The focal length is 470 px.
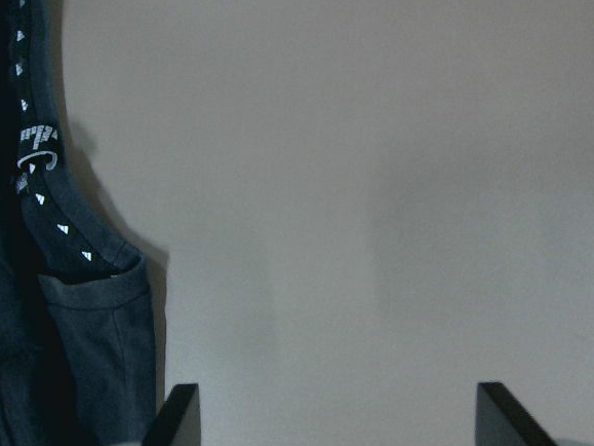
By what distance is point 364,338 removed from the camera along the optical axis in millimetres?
231

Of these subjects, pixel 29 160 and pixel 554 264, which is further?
pixel 29 160

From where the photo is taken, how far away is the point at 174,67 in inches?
10.80

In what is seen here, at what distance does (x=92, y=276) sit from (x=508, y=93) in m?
0.24

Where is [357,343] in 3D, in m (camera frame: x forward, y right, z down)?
(0.231, 0.029, 0.059)

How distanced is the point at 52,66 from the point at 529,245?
0.940 feet

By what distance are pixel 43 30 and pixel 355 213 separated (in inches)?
8.77

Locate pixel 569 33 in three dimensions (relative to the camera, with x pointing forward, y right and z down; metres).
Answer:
(0.253, 0.147, -0.102)

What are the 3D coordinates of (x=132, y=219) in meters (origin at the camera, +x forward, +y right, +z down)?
(0.259, -0.089, -0.002)

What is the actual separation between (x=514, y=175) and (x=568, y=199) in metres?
0.03

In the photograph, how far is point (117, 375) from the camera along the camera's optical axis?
0.24 m

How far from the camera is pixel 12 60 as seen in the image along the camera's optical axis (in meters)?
0.29

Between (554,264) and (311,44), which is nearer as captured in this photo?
(554,264)

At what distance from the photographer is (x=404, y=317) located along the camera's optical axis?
0.758ft

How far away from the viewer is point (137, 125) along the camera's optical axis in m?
0.27

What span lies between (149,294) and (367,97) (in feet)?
0.52

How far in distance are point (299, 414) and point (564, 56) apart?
0.23m

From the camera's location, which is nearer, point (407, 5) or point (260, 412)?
point (260, 412)

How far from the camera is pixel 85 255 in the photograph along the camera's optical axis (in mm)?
259

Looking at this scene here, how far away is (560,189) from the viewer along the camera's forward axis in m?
0.23

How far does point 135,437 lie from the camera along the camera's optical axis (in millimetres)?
236
